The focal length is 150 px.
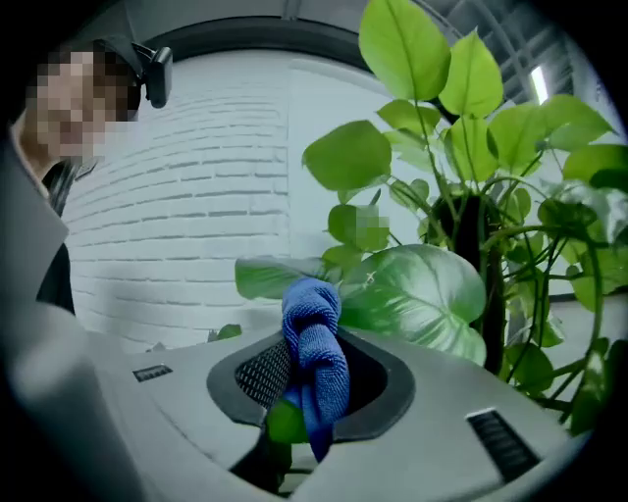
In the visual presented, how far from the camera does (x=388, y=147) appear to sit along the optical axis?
0.514ft

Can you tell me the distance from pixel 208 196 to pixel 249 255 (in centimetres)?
24.0

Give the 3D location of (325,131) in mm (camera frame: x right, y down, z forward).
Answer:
(43, -525, 552)

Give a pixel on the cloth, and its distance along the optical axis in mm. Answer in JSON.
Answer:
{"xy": [315, 333], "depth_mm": 80}

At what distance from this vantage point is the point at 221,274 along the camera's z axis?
1.217 feet

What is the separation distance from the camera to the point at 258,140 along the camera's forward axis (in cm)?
47.0

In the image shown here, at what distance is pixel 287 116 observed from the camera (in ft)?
1.728

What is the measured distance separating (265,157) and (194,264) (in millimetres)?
422

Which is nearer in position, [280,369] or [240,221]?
[280,369]

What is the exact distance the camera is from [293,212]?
1.472 feet

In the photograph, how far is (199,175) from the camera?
39.8cm

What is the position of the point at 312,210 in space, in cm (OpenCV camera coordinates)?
(-1.0, -12.9, 46.4)

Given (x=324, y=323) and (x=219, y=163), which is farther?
(x=219, y=163)

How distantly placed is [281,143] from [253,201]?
272 millimetres

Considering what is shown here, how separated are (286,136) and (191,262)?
563mm

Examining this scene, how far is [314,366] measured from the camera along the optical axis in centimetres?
6.9

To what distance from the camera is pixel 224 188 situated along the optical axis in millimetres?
411

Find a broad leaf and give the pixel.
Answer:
[417,293]

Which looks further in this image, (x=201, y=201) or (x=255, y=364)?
(x=201, y=201)
